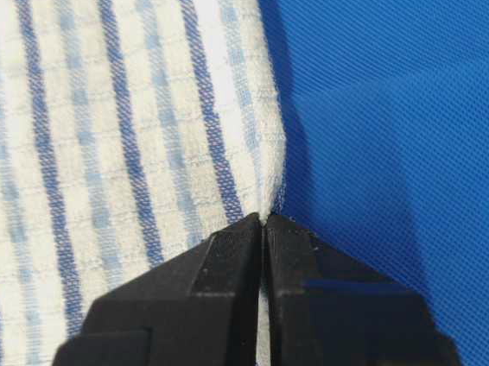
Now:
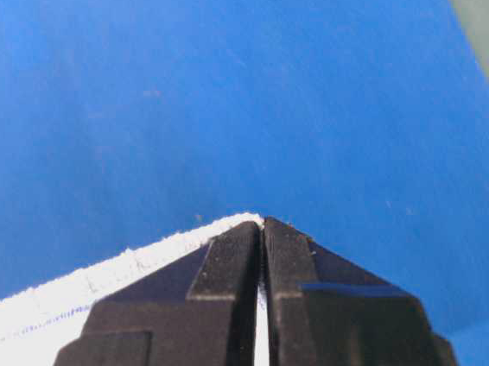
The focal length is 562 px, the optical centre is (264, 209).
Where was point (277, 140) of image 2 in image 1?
out of view
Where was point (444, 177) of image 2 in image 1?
out of view
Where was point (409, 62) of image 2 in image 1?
out of view
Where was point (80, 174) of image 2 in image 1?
out of view
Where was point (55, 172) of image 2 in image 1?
out of view
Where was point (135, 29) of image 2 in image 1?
out of view
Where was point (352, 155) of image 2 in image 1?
out of view
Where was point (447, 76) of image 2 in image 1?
out of view
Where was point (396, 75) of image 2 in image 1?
out of view
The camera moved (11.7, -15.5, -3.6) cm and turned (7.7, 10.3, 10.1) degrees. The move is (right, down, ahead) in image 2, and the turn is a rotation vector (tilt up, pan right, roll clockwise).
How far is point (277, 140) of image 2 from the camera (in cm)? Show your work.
Match in image 1: out of view, so can't triangulate
Depth by eye ≈ 26.7 cm
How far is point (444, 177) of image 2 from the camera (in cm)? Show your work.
Match in image 1: out of view, so can't triangulate
Depth by eye ≈ 26.8 cm
